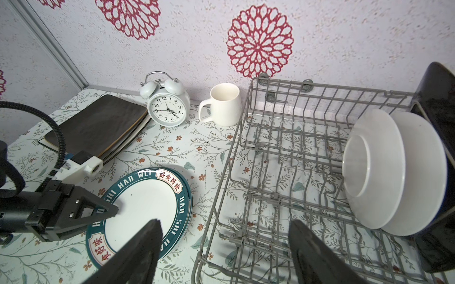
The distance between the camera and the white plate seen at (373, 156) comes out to 23.9 centimeters.
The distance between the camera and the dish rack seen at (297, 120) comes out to 47.8 centimeters.
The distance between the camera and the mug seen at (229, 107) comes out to 42.4 centimeters.
